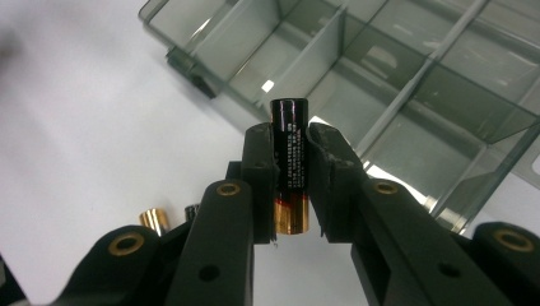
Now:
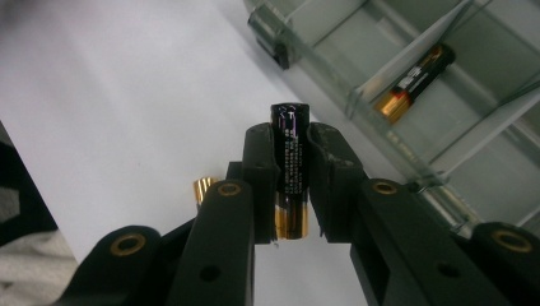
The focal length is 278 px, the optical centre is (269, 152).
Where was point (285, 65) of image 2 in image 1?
[211, 94]
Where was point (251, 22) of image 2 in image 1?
[170, 62]
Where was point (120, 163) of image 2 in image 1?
[74, 211]
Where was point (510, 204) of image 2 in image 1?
[432, 187]
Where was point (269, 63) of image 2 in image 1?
[198, 95]
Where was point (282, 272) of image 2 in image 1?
hidden
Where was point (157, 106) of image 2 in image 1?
[104, 151]
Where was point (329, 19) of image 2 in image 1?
[242, 48]
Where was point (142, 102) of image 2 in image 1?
[90, 150]
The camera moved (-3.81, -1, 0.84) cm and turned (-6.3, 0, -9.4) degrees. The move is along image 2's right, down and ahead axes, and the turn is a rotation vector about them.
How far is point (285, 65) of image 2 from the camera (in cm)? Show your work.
In image 1: (211, 94)
Lens distortion: small
Corrected for the turn = (211, 94) rotated by (6.3, 0, 9.4) degrees = (222, 52)
Parallax in x = 222 - 285 = -63 px
Pixels from centre = 222 - 269 = -47 px
Depth = (focal length * move right - pixels from centre * move ahead) / parallax = (278 * (-3.81) - (-47) * 0.84) / (-63) = (-1059.18 - (-39.48)) / (-63) = -1019.7 / (-63) = 16.2 cm
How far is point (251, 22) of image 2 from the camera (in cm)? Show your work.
In image 1: (170, 62)
Lens distortion: small
Corrected for the turn = (170, 62) rotated by (6.3, 0, 9.4) degrees = (185, 11)
Parallax in x = 185 - 251 = -66 px
Pixels from centre = 185 - 269 = -84 px
Depth = (focal length * move right - pixels from centre * move ahead) / parallax = (278 * (-3.81) - (-84) * 0.84) / (-66) = (-1059.18 - (-70.56)) / (-66) = -988.62 / (-66) = 15.0 cm
